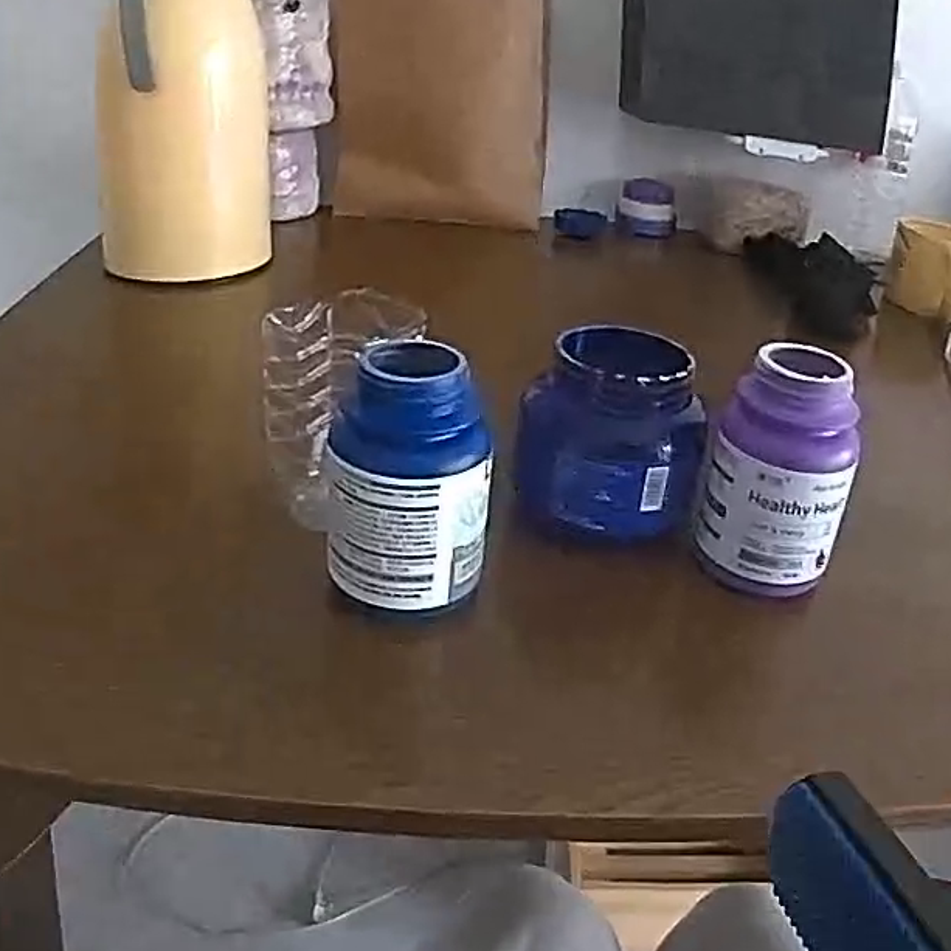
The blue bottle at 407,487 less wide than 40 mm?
nope
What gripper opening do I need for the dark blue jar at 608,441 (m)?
0.081 m
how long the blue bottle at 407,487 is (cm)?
10.4 cm
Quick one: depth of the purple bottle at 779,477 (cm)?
35.3 cm
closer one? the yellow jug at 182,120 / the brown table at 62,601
the brown table
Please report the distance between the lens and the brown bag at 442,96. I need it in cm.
84.6 cm
